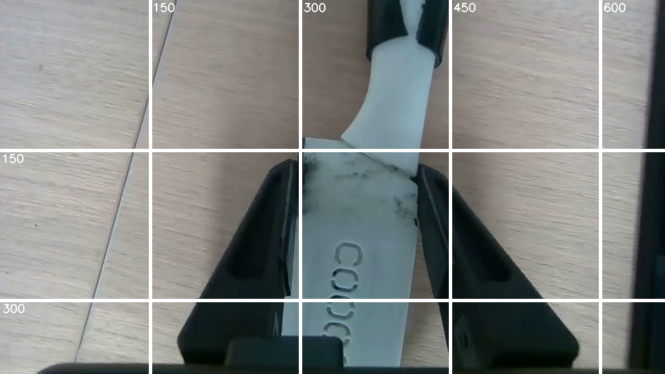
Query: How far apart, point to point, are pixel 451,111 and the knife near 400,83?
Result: 3.0 cm
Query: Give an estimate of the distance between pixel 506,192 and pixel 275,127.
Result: 9.7 cm
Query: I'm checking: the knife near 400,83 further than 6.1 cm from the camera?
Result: yes
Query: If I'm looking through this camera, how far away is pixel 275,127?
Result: 13.9 cm
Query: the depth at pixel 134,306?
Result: 12.6 cm
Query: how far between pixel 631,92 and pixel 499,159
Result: 6.7 cm
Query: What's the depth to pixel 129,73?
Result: 14.1 cm
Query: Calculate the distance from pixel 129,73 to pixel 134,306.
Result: 9.4 cm
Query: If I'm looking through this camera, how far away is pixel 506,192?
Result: 13.6 cm
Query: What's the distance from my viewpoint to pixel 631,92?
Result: 14.4 cm
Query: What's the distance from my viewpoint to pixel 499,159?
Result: 13.8 cm
